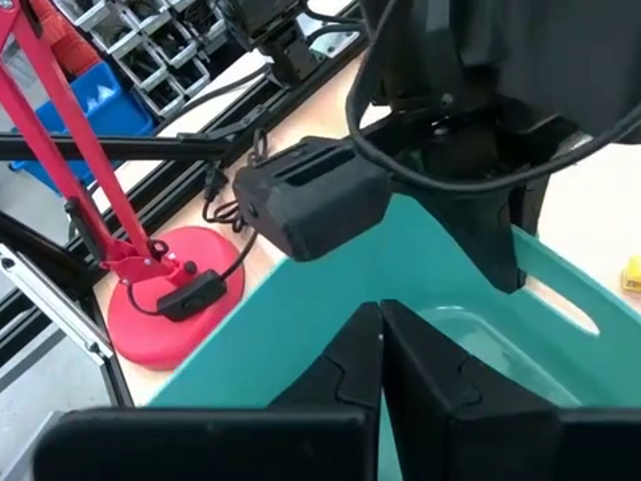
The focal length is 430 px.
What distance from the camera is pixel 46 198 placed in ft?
7.943

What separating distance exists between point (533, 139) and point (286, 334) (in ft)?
0.534

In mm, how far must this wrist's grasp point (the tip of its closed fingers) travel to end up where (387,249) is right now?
144

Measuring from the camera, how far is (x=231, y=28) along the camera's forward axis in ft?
1.550

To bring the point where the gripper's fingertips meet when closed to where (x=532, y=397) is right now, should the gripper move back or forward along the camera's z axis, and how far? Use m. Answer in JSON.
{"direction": "back", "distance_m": 0.050}

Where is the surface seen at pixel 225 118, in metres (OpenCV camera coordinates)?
(-0.119, -0.152, 0.544)

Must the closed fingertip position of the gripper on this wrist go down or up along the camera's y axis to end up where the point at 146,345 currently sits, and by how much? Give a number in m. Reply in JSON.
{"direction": "down", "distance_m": 0.076}

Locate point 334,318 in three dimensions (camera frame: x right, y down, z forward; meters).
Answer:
(0.009, 0.047, 0.260)

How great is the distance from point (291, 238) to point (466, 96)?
0.075m

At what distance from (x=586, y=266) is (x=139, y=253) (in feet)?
1.147

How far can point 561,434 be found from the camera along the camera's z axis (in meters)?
0.034

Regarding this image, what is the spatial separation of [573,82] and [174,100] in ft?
7.362

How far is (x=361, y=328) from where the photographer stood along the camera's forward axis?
86 millimetres

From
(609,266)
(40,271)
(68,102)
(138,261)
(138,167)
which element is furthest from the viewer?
(138,167)

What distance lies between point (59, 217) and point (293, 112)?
216.3cm

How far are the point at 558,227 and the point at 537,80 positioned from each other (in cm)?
23.7

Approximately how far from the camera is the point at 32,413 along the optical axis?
5.221 ft

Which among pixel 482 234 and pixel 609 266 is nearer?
pixel 482 234

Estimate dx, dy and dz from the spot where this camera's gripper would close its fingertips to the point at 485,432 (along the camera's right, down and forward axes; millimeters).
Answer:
(4, 2, -62)

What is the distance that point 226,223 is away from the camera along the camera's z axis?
18.22 inches

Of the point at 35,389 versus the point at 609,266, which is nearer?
the point at 609,266

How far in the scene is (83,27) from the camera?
5.764 feet

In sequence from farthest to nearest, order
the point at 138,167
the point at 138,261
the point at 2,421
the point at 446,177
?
the point at 2,421 → the point at 138,167 → the point at 138,261 → the point at 446,177

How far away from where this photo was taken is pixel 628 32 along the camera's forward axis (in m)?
0.095

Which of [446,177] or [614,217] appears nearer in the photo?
[446,177]

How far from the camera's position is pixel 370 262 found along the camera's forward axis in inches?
9.87

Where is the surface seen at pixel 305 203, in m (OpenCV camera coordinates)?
(-0.004, -0.010, 0.119)
